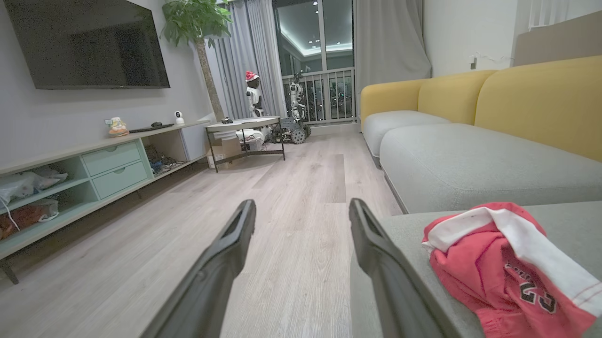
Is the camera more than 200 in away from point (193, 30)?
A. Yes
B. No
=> B
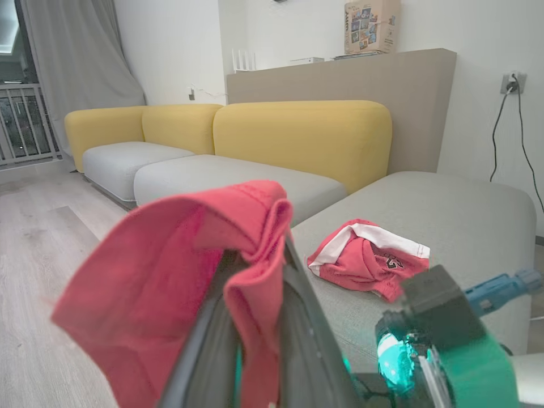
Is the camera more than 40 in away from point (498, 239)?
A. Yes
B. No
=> B
